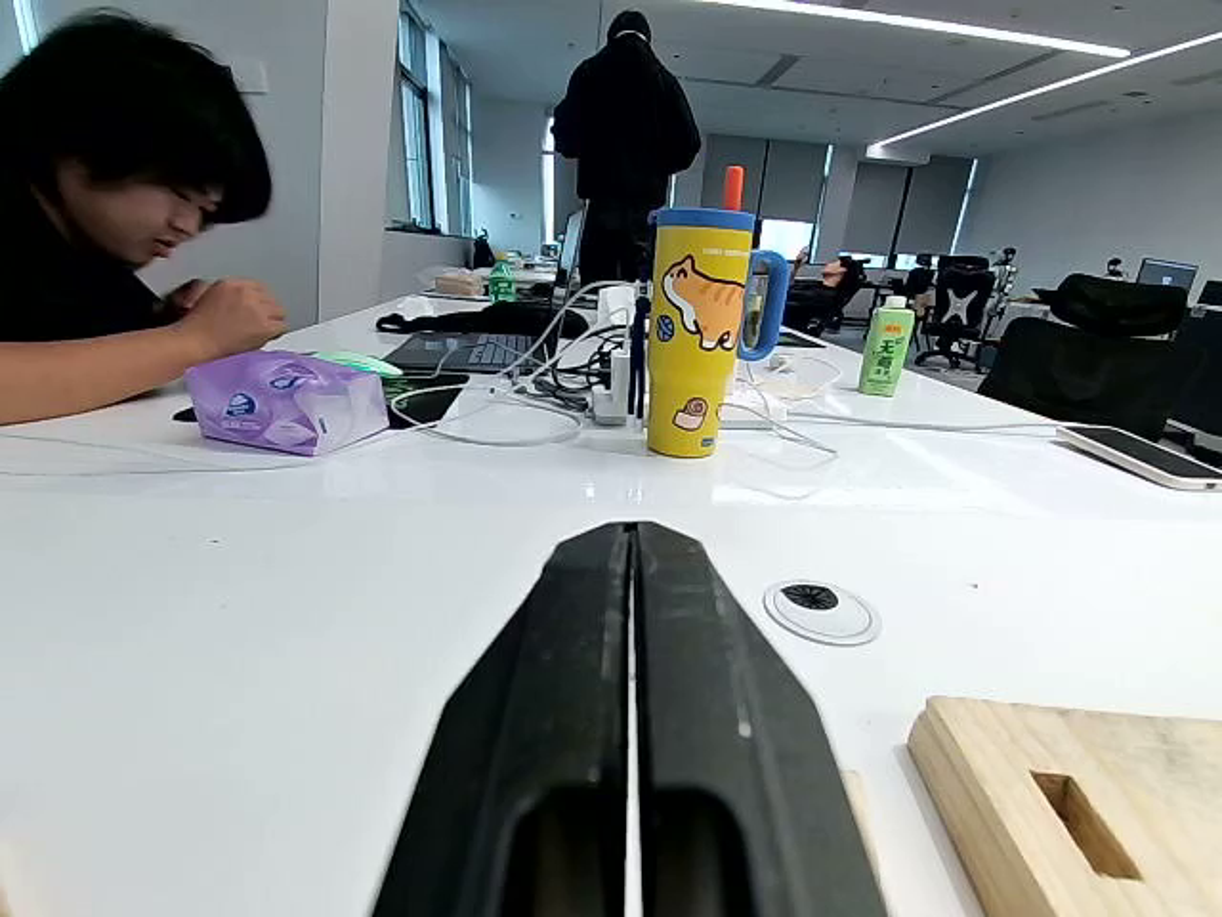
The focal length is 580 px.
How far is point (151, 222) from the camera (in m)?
0.62
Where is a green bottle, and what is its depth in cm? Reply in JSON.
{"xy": [888, 339], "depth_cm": 85.0}
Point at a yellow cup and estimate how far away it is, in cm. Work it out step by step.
Pixel: (707, 258)
Edge pixels: (711, 453), (724, 210)
Size in pixels = sqrt((724 - 711)^2 + (453 - 210)^2) = 243 px
Actual size: about 20.6 cm
Distance = focal length * actual size / size in pixels = 580 * 20.6 / 243 = 49.2 cm
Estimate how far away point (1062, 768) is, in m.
0.18
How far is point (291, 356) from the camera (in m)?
0.51
